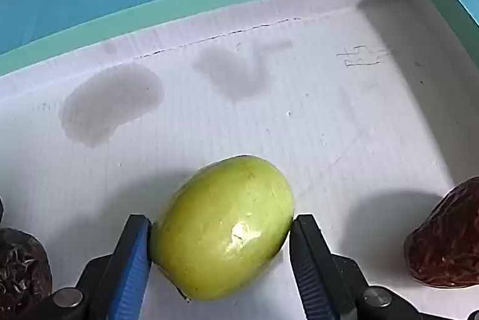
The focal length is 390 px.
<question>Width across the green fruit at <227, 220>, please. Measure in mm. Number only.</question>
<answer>46</answer>
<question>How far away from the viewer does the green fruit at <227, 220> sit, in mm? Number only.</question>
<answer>104</answer>
